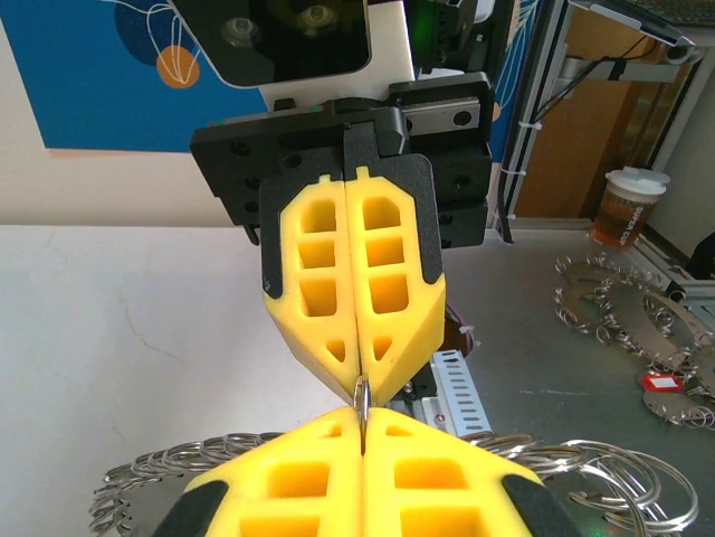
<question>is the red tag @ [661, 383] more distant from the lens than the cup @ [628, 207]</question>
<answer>nope</answer>
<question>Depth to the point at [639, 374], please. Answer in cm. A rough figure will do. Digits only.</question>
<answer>55</answer>
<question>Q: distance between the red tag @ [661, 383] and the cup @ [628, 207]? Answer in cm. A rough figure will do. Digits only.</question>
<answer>35</answer>
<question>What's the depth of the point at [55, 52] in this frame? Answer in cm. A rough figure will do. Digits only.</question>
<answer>63</answer>
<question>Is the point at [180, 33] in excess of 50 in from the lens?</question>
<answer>nope</answer>
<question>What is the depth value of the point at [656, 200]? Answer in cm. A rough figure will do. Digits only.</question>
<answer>75</answer>
